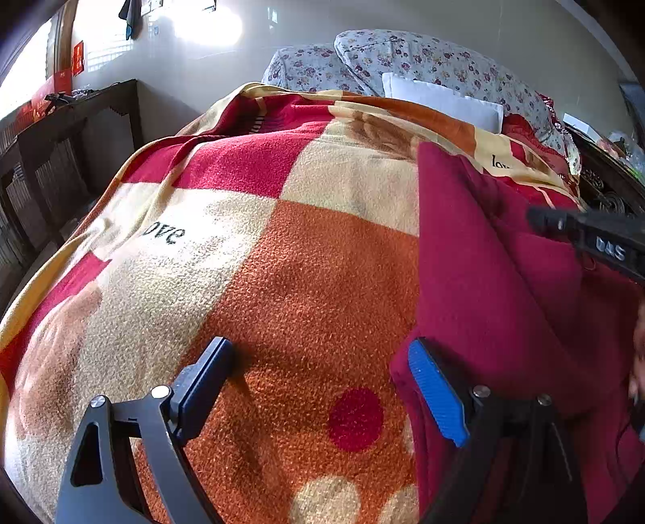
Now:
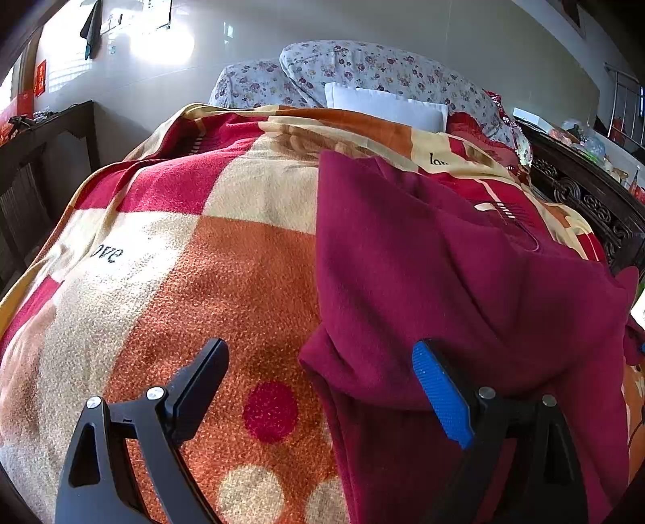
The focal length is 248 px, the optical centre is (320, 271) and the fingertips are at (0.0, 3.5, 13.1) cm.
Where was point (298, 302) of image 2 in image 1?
[388, 304]
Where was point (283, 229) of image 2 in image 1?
[372, 223]
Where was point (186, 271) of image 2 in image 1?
[265, 260]
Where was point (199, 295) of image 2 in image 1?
[281, 289]
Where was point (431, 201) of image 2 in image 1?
[510, 208]
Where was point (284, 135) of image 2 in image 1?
[356, 122]
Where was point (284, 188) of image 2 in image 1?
[371, 179]
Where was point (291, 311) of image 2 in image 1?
[381, 313]
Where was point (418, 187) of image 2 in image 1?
[498, 191]
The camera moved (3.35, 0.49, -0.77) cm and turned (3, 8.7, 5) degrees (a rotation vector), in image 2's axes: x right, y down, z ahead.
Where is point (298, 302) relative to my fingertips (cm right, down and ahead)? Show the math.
In image 1: (388, 304)
Lens distortion: small
With the camera's turn undone = (388, 304) rotated by (-3, -8.7, -5) degrees = (352, 312)
Shift in x = 352 - 298 = 54 px
Pixels from centre = 352 - 320 = 32 px
Depth = (focal length × move right - pixels from centre × move ahead) / shift = (248 × 3.35 - 32 × (-0.77)) / 54 = (830.8 - (-24.64)) / 54 = 855.44 / 54 = 15.8 cm
Right of the camera = (x - centre x) × depth / focal length = (298 - 320) × 15.8 / 248 = -1.4 cm
Down from the camera = (y - centre y) × depth / focal length = (302 - 271) × 15.8 / 248 = 2.0 cm
From the fingertips = (right, down, depth) - fingertips = (-1.4, 2.0, 15.8) - (0.0, 3.5, 13.1) = (-1.4, -1.5, 2.7) cm
Between the fingers? no
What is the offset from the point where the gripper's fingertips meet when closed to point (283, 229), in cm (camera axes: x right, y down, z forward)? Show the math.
In image 1: (372, 223)
Lens distortion: small
With the camera's turn undone = (372, 223) rotated by (-3, -8.7, -5) degrees = (330, 235)
Shift in x = 330 - 283 = 47 px
Pixels from centre = 330 - 320 = 10 px
Depth = (focal length × move right - pixels from centre × move ahead) / shift = (248 × 3.35 - 10 × (-0.77)) / 47 = (830.8 - (-7.7)) / 47 = 838.5 / 47 = 17.8 cm
Right of the camera = (x - centre x) × depth / focal length = (283 - 320) × 17.8 / 248 = -2.7 cm
Down from the camera = (y - centre y) × depth / focal length = (229 - 271) × 17.8 / 248 = -3.0 cm
From the fingertips = (right, down, depth) - fingertips = (-2.7, -3.0, 17.8) - (0.0, 3.5, 13.1) = (-2.7, -6.5, 4.7) cm
Between the fingers? no
